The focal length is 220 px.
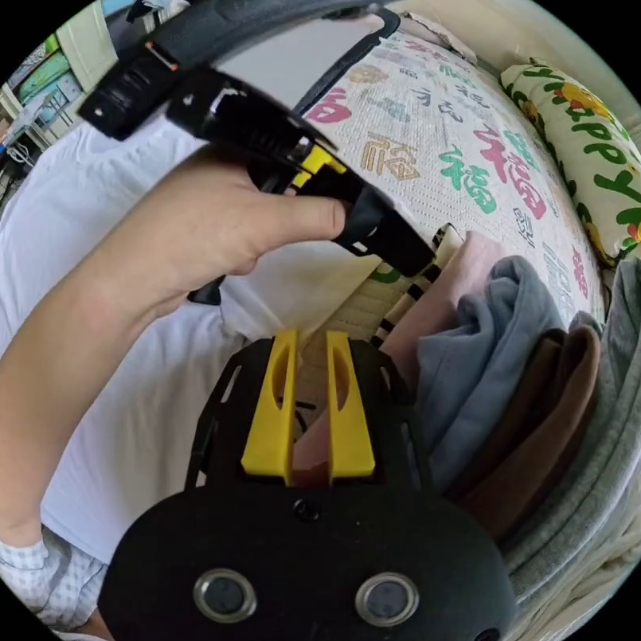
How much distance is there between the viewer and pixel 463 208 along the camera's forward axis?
0.821 feet

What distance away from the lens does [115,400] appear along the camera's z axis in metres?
0.15

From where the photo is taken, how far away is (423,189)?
0.24m

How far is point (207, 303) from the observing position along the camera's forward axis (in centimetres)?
18.4

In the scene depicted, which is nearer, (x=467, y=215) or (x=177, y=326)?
(x=177, y=326)

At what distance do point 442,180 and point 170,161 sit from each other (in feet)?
1.13

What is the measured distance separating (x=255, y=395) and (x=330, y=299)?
142 millimetres

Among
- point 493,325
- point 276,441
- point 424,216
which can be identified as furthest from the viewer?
point 424,216

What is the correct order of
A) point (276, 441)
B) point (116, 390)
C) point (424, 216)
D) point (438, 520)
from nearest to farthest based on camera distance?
1. point (438, 520)
2. point (276, 441)
3. point (116, 390)
4. point (424, 216)

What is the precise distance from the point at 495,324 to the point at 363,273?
13.4cm

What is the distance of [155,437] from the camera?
0.15m

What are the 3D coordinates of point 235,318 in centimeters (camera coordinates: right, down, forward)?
(-7.5, -0.2, 18.9)

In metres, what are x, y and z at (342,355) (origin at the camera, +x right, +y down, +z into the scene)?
(0.010, 0.015, 0.099)

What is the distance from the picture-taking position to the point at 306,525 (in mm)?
37

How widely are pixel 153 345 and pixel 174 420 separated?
7.0cm

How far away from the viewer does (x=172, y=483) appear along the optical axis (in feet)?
0.50

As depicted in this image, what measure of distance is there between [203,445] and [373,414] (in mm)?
58

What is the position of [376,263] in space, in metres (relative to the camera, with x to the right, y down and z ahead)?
(0.055, -0.057, 0.215)

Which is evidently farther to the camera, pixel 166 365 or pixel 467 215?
pixel 467 215

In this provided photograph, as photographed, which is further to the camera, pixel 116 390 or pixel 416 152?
pixel 416 152

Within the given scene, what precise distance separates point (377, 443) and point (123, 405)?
225mm

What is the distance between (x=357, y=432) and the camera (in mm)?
66

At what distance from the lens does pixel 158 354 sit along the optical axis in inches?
6.53
